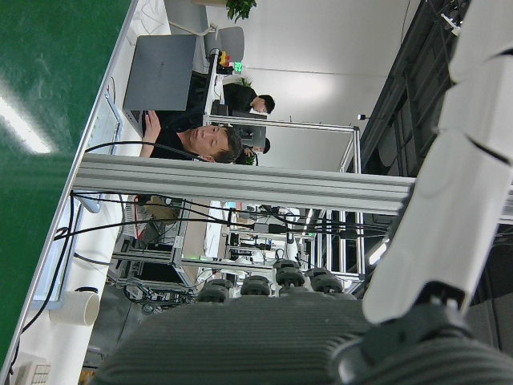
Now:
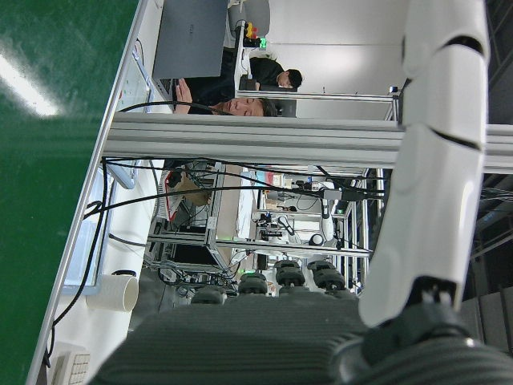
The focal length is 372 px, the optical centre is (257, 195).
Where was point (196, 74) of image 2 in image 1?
[164, 107]
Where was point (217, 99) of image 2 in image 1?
[185, 126]
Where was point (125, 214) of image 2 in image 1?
[90, 235]
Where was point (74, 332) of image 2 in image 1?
[37, 344]
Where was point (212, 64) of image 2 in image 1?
[179, 99]
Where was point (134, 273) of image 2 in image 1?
[96, 290]
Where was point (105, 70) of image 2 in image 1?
[74, 130]
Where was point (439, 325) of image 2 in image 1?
on the gripper
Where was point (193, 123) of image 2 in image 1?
[149, 165]
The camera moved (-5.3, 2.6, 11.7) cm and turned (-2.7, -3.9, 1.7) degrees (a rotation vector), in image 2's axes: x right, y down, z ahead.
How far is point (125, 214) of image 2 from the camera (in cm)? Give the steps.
Match in image 1: (90, 235)
Lens distortion: small
Without the rotation = (90, 235) rotated by (2.7, 3.9, -1.7) degrees = (121, 221)
Parallax in y = 221 - 214 = 7 px, too small to triangulate
Depth by eye ~ 103.0 cm
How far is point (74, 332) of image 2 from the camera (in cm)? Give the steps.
Match in image 1: (37, 344)
Lens distortion: small
Without the rotation = (37, 344) rotated by (2.7, 3.9, -1.7) degrees = (77, 325)
Parallax in y = 325 - 332 = -7 px, too small to triangulate
Depth by eye ~ 81.6 cm
